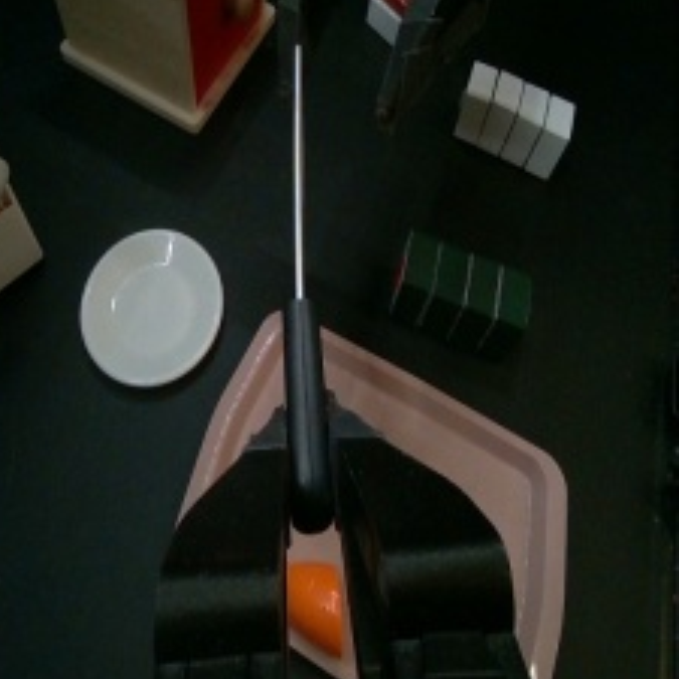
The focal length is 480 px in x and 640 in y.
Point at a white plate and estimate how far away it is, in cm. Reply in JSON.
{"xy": [152, 309], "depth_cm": 33.4}
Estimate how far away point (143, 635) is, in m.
0.26
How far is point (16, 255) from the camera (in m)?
0.33
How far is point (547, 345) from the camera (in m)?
0.35
